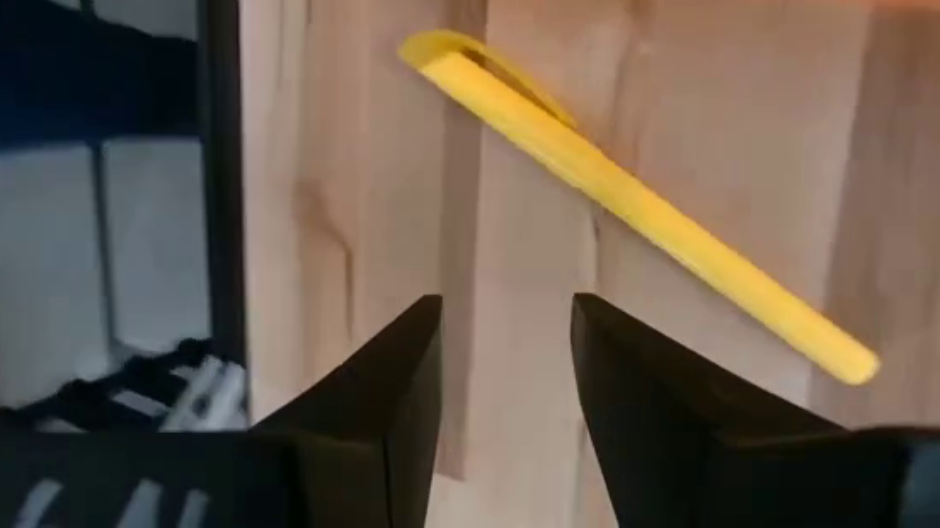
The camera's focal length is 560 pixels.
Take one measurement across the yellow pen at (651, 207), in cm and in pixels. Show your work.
True size ≈ 14.1 cm
Opposite edges: (419, 34), (874, 373)
Apparent size = √((874 − 419)² + (373 − 34)²) = 567 px
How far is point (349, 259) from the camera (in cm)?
18.5
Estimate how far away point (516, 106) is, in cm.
14.6
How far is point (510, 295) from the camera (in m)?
0.160
